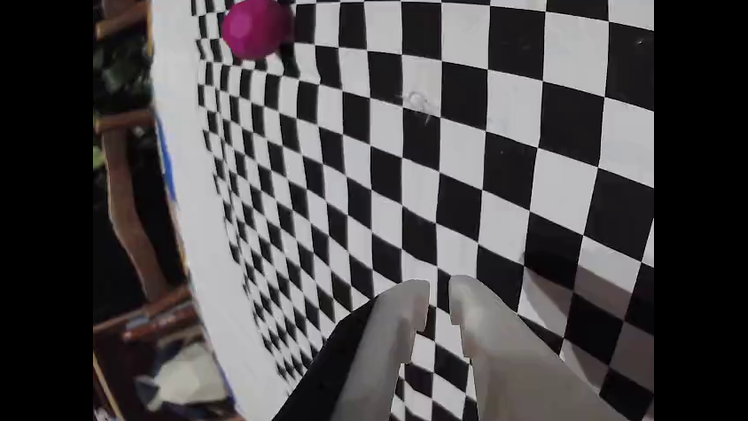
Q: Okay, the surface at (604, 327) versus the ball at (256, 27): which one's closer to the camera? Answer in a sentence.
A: Of the surface at (604, 327) and the ball at (256, 27), the camera is closer to the surface at (604, 327).
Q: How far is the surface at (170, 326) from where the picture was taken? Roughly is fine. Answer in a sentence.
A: From the lens, the surface at (170, 326) is about 1345mm away.
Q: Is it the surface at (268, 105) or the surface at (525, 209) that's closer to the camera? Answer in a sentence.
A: The surface at (268, 105) and the surface at (525, 209) differ in depth, and the closer of them is the surface at (525, 209).
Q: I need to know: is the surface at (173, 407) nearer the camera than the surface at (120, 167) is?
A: no
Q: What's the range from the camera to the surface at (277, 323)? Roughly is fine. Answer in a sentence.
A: Judging by eye, the surface at (277, 323) is 379mm from the camera.
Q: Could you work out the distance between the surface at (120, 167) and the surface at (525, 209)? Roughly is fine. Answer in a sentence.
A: The distance separating the surface at (120, 167) and the surface at (525, 209) is roughly 802mm.
